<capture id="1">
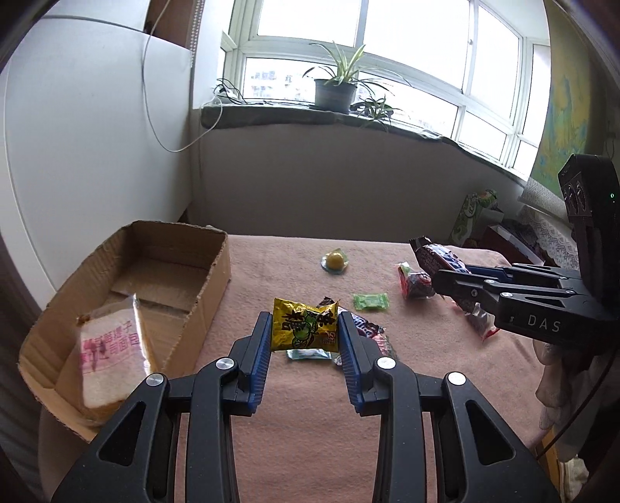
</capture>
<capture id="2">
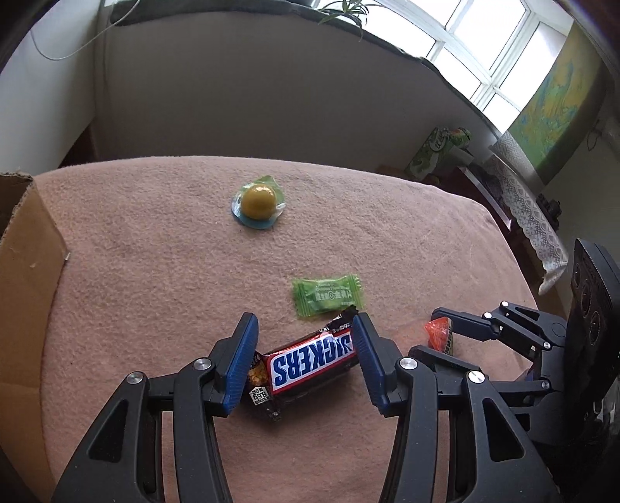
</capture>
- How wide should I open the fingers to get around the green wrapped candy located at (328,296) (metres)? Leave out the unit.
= 0.022
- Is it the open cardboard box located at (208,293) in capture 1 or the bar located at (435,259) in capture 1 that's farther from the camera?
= open cardboard box
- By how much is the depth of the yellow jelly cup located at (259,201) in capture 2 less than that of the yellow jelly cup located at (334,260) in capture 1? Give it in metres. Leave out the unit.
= 0.177
